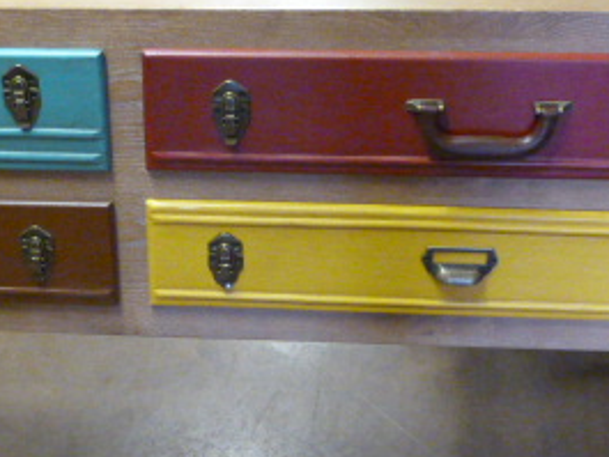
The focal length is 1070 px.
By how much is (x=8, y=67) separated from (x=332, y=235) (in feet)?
1.25

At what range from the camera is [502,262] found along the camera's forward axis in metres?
1.17

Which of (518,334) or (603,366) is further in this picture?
(603,366)

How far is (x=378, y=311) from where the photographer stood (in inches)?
47.2

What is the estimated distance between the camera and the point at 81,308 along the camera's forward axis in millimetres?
1216

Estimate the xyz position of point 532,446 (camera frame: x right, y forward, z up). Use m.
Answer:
(0.34, 1.64, -0.33)

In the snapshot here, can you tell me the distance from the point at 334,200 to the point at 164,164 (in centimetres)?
18

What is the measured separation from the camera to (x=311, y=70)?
3.46 feet

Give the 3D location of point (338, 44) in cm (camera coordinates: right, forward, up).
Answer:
(3, 105, 18)

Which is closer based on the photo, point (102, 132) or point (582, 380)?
point (102, 132)

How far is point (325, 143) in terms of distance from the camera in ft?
3.59

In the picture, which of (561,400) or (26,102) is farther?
(561,400)

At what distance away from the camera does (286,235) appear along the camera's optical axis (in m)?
1.16

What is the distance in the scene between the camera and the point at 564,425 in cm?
169

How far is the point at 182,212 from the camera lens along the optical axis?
114cm

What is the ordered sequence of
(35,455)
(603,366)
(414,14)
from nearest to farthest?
1. (414,14)
2. (35,455)
3. (603,366)

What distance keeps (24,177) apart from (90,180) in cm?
7

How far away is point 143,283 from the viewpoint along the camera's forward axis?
1.20 metres

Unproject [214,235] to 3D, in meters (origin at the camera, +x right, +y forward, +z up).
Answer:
(-0.10, 1.16, -0.01)

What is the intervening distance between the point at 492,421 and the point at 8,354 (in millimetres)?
819

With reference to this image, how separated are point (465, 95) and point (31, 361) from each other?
1.03 m

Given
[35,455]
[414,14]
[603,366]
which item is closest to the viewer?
[414,14]

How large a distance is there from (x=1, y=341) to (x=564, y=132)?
1.15 m
